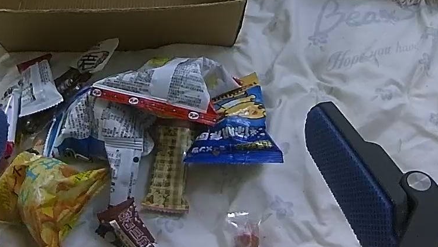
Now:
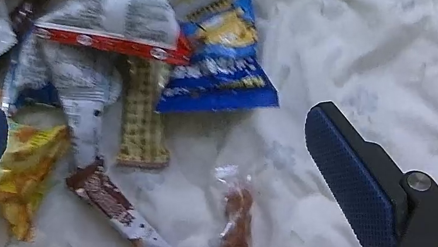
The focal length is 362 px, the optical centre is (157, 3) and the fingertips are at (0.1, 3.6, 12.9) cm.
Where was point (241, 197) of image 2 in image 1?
[250, 236]
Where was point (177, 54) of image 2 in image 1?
[208, 117]
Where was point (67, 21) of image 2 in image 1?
[119, 85]
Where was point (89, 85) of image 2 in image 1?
[130, 137]
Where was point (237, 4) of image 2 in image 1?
[250, 93]
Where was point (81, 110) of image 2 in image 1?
[121, 155]
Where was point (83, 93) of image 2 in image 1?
[125, 142]
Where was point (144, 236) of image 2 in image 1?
out of view
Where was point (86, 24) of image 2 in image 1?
[135, 89]
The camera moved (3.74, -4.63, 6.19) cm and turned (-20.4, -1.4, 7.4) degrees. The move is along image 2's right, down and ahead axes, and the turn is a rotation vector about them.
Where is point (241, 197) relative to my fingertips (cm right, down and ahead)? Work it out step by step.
In image 1: (250, 236)
Lens distortion: too large to triangulate
Depth ≈ 20.1 cm
Right of the camera ≈ 5.4 cm
Down from the camera ≈ 12.3 cm
From the fingertips = (right, down, depth) - fingertips = (5.4, 12.3, 20.1) - (0.1, 3.6, 12.9) = (5.3, 8.7, 7.2) cm
Would closing now pinch that exact spot? no
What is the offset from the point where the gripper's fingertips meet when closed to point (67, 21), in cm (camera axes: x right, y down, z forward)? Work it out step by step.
In image 1: (119, 85)
Lens distortion: small
Corrected for the turn = (119, 85) rotated by (20.4, 1.4, -7.4) degrees = (131, -42)
Parallax in x = 131 - 67 = 64 px
Pixels from centre = 131 - 157 = -26 px
Depth = (focal length * move right - pixels from centre * move ahead) / parallax = (362 * 3.74 - (-26) * 6.19) / 64 = (1353.88 - (-160.94)) / 64 = 1514.82 / 64 = 23.7 cm
Right of the camera = (x - centre x) * depth / focal length = (67 - 157) * 23.7 / 362 = -5.9 cm
Down from the camera = (y - centre y) * depth / focal length = (21 - 3) * 23.7 / 362 = 1.2 cm
From the fingertips = (right, down, depth) - fingertips = (-5.9, 1.2, 23.7) - (0.1, 3.6, 12.9) = (-6.0, -2.4, 10.8) cm
Would closing now pinch that exact spot? no
